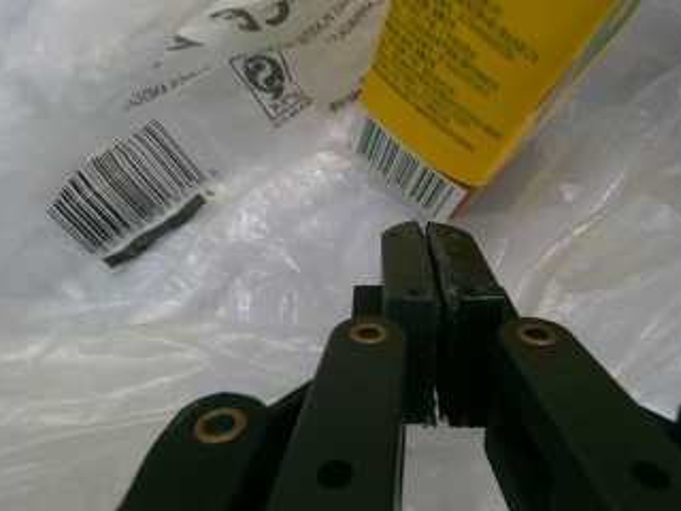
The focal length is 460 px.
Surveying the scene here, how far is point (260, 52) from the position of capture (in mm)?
142

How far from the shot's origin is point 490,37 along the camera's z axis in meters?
0.09

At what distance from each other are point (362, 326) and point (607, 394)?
3.7 cm

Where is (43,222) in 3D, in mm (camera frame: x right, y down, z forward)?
(-76, -8, 125)

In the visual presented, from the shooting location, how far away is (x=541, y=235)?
5.36 inches

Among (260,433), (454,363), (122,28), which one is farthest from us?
(122,28)

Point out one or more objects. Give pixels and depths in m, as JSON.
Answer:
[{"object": "plastic bag", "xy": [139, 352], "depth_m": 0.104}]

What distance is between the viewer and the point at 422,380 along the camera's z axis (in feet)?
0.26

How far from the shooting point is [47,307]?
0.12 m

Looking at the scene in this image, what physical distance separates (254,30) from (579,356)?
0.13 m

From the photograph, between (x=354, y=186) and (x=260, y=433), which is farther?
(x=354, y=186)

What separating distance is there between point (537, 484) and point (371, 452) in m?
0.03

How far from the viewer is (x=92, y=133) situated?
132 mm

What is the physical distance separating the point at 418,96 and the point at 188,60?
70 millimetres

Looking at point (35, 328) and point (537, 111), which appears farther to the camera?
point (35, 328)

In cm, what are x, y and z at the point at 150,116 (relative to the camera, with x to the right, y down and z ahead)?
(-5.1, -3.8, 13.0)

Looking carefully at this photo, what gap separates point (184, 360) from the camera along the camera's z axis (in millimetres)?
103

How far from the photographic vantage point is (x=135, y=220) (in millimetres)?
128
